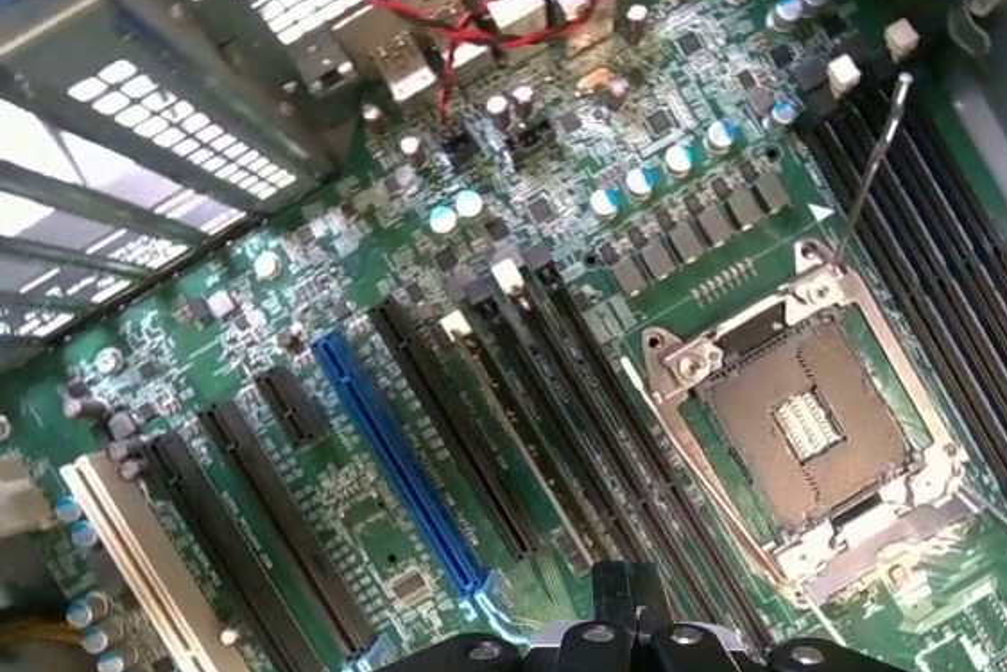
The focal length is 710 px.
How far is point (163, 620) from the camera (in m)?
0.21
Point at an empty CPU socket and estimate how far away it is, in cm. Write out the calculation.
Location: (807, 422)
Endpoints: (764, 349), (854, 504)
Span in the image = √((854 - 764)² + (504 - 349)²) = 179 px
True span ≈ 5.7 cm
Depth = focal length × true span / span in the image = 710 × 5.7 / 179 = 22.6 cm
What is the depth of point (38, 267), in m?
0.18
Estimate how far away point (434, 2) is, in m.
0.20
